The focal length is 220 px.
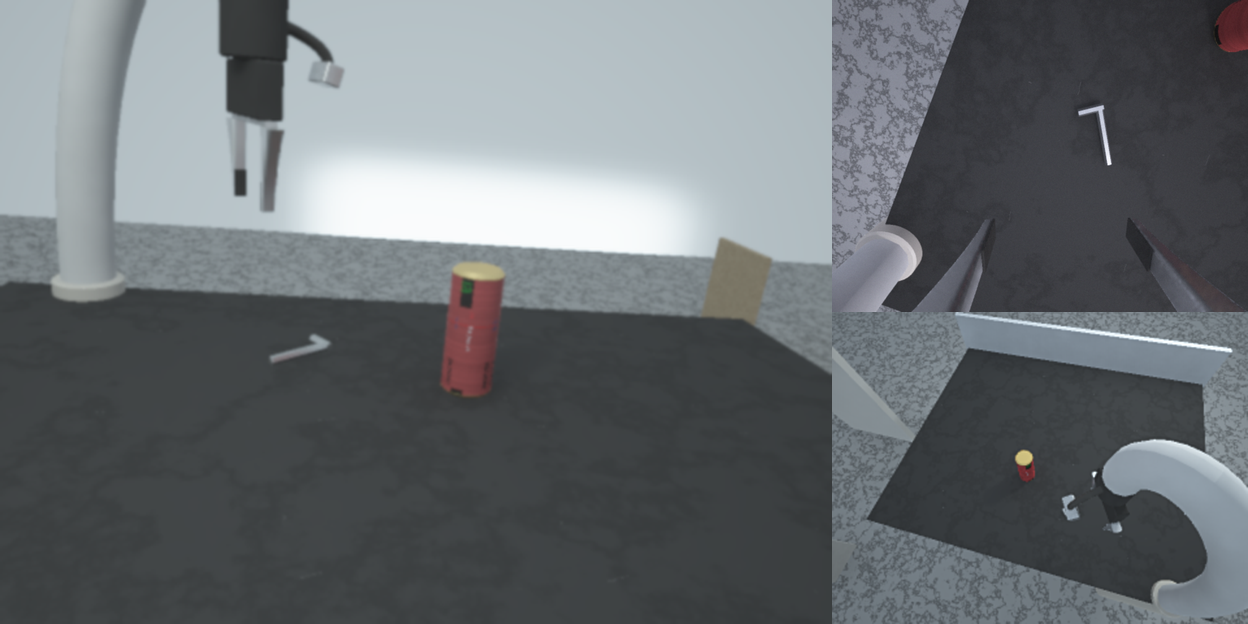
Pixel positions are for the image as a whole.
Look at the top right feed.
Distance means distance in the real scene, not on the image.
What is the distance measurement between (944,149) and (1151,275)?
37.8cm

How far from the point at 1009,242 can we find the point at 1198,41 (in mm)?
368

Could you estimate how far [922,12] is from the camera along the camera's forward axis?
1.007 metres

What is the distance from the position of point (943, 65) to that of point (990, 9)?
95.3 centimetres

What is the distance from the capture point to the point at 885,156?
3.924ft

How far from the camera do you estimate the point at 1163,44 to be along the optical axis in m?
0.265

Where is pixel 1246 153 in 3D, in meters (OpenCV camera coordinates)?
(0.283, -0.004, 0.302)

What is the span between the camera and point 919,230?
335 mm

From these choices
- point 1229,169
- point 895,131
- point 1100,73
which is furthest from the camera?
point 895,131

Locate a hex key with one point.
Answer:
(1101,127)

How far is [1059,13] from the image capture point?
25.6cm

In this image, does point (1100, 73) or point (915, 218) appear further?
point (915, 218)

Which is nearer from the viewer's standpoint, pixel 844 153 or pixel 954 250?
pixel 954 250

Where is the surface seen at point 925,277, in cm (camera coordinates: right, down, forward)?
(-18.7, 19.9, 36.0)

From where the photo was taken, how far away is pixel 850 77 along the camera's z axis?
1085 millimetres

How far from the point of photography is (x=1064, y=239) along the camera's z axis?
34.0 centimetres

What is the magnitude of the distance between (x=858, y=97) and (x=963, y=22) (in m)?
1.195

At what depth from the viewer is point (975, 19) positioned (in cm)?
25.7
